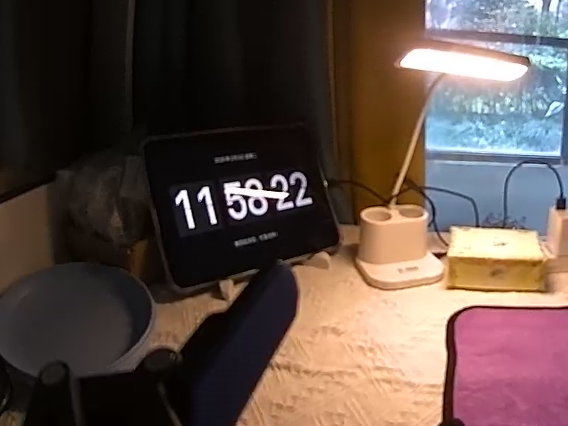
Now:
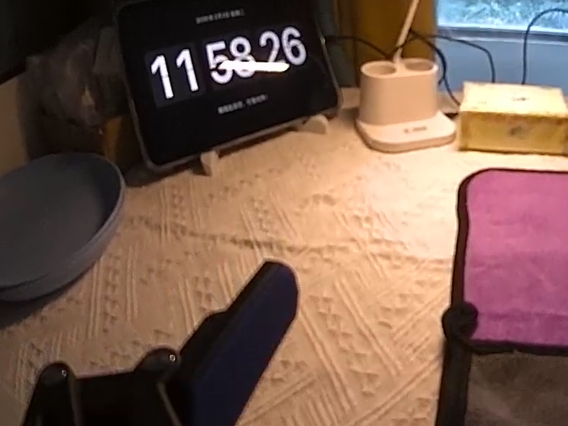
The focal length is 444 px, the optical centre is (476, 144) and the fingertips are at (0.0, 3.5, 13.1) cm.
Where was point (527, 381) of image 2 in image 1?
out of view
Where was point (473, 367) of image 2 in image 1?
out of view
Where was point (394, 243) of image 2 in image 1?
[394, 371]
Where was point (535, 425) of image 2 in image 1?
out of view
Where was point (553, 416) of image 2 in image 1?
out of view
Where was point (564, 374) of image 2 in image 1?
out of view
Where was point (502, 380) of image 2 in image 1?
out of view
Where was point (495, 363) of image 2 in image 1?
out of view
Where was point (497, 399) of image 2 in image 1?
out of view
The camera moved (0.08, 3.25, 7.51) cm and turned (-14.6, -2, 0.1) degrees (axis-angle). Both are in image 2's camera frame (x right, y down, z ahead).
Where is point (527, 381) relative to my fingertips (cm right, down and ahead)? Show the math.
Same point in image 1: out of view, so can't triangulate
Depth: about 21.0 cm
Right of the camera: about 2.7 cm
Down from the camera: about 12.6 cm
Offset = (right, down, depth) - fingertips = (2.7, 12.6, 21.0) - (0.0, 3.5, 13.1) = (2.7, 9.1, 7.9) cm
Is that point where the fingertips would close? no
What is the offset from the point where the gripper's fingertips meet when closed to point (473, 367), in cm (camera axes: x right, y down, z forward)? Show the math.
Same point in image 1: out of view, so can't triangulate
Depth: about 21.1 cm
Right of the camera: about -0.1 cm
Down from the camera: about 11.7 cm
Offset = (right, down, depth) - fingertips = (-0.1, 11.7, 21.1) - (0.0, 3.5, 13.1) = (-0.1, 8.2, 8.0) cm
Is that point where the fingertips would close? no
